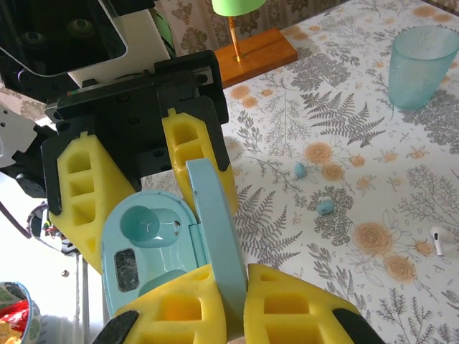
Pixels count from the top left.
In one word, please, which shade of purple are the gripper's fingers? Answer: Yellow
Is the white stemmed earbud near (437, 240) still farther away than 28 centimeters along the line the tool tip is pointing? Answer: no
How much do the fingers need to go left or right to get in line with the white stemmed earbud near (437, 240) in cm? Use a full sentence. Answer: The TCP must translate sideways to align with the white stemmed earbud near (437, 240), by 23 centimeters right.
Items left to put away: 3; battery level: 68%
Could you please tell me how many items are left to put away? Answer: There are 3 items left to put away.
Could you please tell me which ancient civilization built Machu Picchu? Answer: The Inca civilization
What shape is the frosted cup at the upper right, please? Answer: Roughly cylindrical, slightly tapered
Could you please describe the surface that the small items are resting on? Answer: They are resting on a pale surface printed with ferns and flowers.
